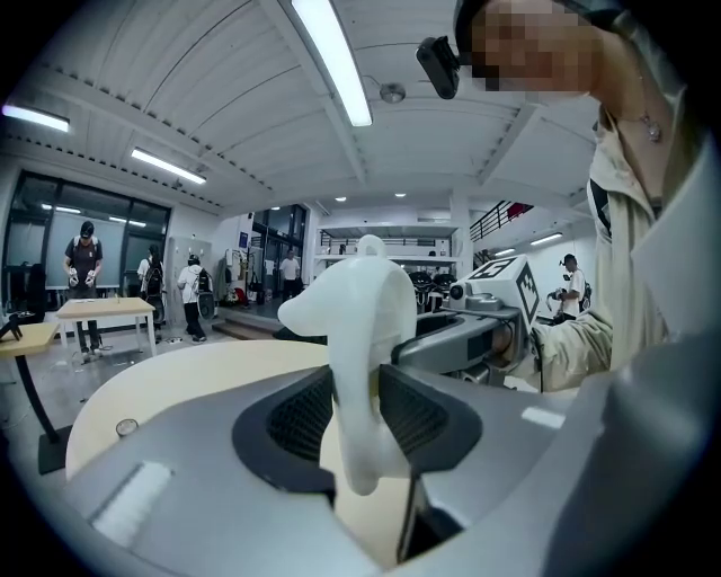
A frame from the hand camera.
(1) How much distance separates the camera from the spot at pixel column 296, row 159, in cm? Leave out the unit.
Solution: 216.9
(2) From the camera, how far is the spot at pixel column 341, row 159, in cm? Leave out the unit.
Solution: 220.8
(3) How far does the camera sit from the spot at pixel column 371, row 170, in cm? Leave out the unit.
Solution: 248.5
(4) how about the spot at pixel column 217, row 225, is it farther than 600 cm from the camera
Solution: No.
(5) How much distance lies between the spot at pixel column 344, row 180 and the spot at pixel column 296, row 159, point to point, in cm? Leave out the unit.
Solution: 92.8
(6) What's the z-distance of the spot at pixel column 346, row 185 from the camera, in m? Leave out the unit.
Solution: 2.789
